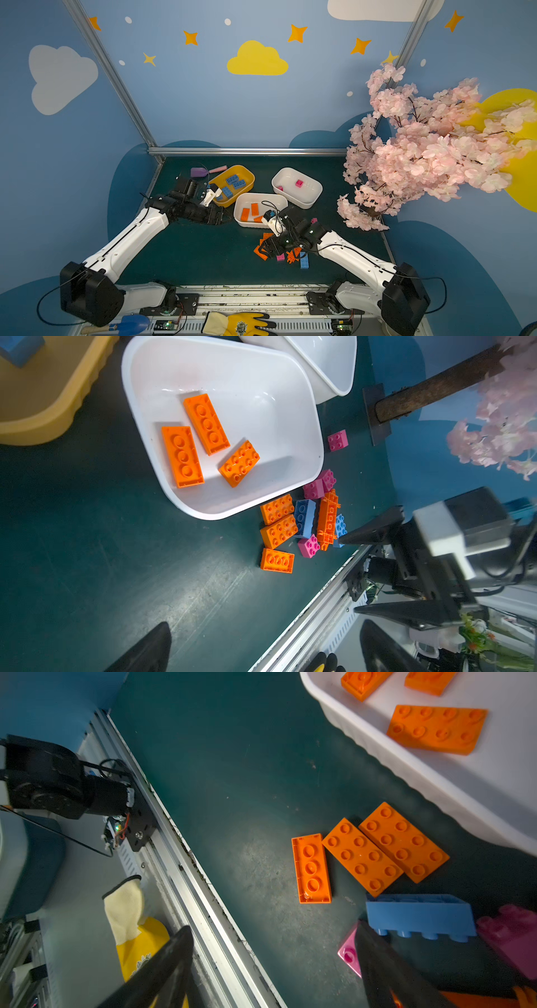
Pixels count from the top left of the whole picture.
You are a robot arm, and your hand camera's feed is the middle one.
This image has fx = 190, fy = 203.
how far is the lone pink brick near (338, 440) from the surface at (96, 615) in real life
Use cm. 45.9cm
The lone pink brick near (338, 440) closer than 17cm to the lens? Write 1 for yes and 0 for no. 0
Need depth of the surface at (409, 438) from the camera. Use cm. 57.1cm
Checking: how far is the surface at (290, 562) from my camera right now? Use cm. 33.2cm
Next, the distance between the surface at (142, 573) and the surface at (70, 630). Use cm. 7.0cm
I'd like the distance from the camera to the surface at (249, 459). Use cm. 27.4cm
